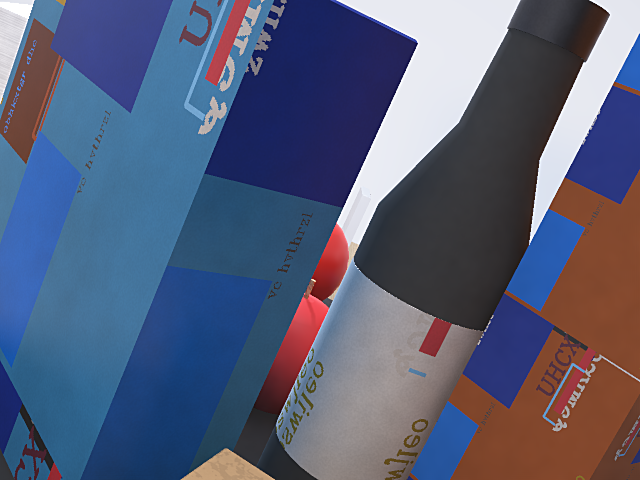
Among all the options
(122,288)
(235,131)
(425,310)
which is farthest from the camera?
(425,310)

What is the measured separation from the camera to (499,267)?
0.274 meters

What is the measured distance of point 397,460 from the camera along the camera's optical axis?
291mm

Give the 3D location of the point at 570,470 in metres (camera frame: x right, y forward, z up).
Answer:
(0.079, 0.252, -0.073)

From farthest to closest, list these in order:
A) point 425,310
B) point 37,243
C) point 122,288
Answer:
point 37,243 → point 425,310 → point 122,288

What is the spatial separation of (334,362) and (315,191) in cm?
7.1

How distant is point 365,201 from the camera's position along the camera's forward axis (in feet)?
10.883

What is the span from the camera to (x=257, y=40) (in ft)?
0.714

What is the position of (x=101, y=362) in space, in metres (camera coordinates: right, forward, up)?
(-0.069, 0.253, -0.039)

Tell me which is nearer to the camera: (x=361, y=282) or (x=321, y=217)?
(x=321, y=217)

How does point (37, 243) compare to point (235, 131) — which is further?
point (37, 243)

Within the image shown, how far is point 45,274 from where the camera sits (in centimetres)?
29.1

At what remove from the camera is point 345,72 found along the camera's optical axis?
0.788ft

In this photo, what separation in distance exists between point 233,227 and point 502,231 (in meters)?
0.094

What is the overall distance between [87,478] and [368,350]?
10.2cm

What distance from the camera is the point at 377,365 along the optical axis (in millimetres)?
281

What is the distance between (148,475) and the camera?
0.881ft

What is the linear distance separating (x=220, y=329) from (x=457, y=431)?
0.304ft

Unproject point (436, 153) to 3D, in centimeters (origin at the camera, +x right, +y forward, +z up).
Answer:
(4.2, 28.5, 3.1)

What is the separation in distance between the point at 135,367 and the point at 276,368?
0.144 m

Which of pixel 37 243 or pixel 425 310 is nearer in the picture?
pixel 425 310

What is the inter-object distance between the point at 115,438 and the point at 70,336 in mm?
40

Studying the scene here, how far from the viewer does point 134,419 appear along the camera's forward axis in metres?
0.254
